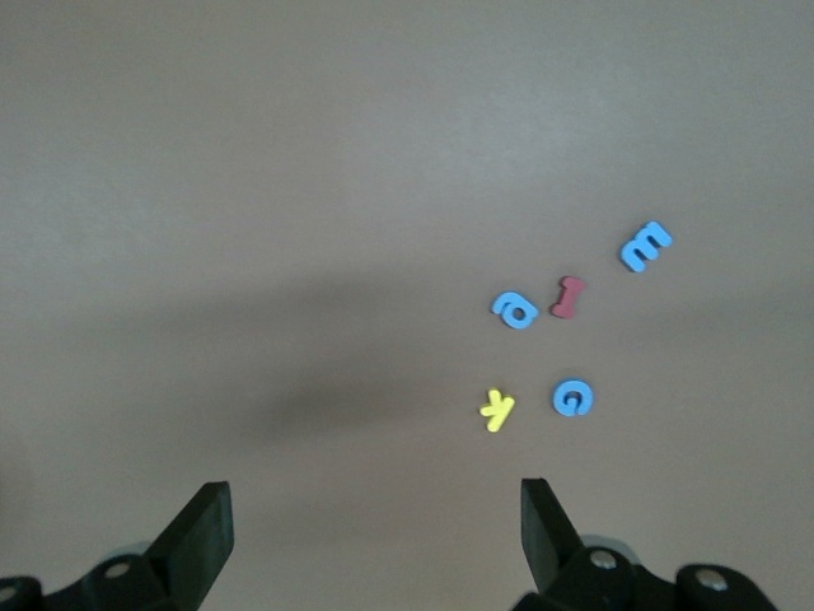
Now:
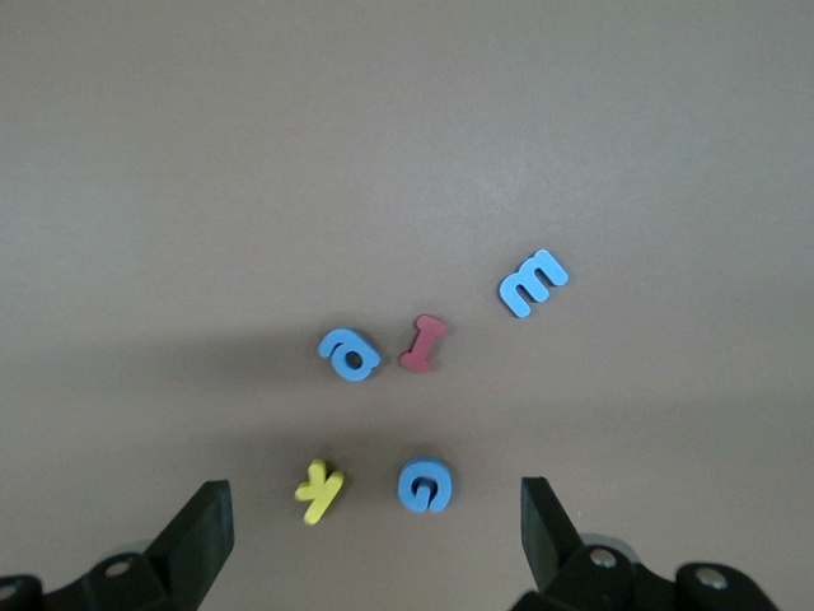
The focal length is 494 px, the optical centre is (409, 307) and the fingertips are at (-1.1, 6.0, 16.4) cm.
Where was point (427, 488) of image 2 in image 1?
[574, 399]
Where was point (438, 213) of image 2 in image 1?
[572, 200]
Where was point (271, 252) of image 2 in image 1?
[452, 241]
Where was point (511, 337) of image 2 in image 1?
[631, 288]
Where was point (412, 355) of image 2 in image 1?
[560, 306]
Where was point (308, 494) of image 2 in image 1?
[490, 411]
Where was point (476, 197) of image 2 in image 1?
[598, 186]
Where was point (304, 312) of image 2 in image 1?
[479, 282]
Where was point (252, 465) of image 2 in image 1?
[447, 394]
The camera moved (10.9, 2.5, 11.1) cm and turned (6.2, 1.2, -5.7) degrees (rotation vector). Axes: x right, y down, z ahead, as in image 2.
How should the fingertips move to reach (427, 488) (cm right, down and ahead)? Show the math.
In image 1: (574, 399)
Lens distortion: small
With the camera's turn undone = (574, 399) rotated by (-6.2, -1.2, 5.7) degrees = (554, 471)
Shift in x = 554 − 427 = 127 px
Pixels from centre = 554 − 409 = 145 px
Depth = (focal length × move right − pixels from centre × move ahead) ÷ shift = (494 × 10.9 − 145 × 11.1) ÷ 127 = (5384.6 − 1609.5) ÷ 127 = 3775.1 ÷ 127 = 29.7 cm
Right of the camera = (x − centre x) × depth ÷ focal length = (427 − 409) × 29.7 ÷ 494 = 1.1 cm
Down from the camera = (y − centre y) × depth ÷ focal length = (488 − 307) × 29.7 ÷ 494 = 10.9 cm
From the fingertips = (right, down, depth) − fingertips = (1.1, 10.9, 29.7) − (-1.1, 6.0, 16.4) = (2.2, 4.9, 13.3) cm
Between the fingers? no
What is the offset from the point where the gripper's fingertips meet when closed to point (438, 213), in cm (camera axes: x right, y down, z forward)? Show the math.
In image 1: (572, 200)
Lens distortion: small
With the camera's turn undone = (572, 200) rotated by (-6.2, -1.2, 5.7) degrees = (565, 271)
Shift in x = 565 − 438 = 127 px
Pixels from centre = 565 − 409 = 156 px
Depth = (focal length × move right − pixels from centre × move ahead) ÷ shift = (494 × 10.9 − 156 × 11.1) ÷ 127 = (5384.6 − 1731.6) ÷ 127 = 3653 ÷ 127 = 28.8 cm
Right of the camera = (x − centre x) × depth ÷ focal length = (438 − 409) × 28.8 ÷ 494 = 1.7 cm
Down from the camera = (y − centre y) × depth ÷ focal length = (213 − 307) × 28.8 ÷ 494 = -5.5 cm
From the fingertips = (right, down, depth) − fingertips = (1.7, -5.5, 28.8) − (-1.1, 6.0, 16.4) = (2.8, -11.5, 12.4) cm
Between the fingers? no
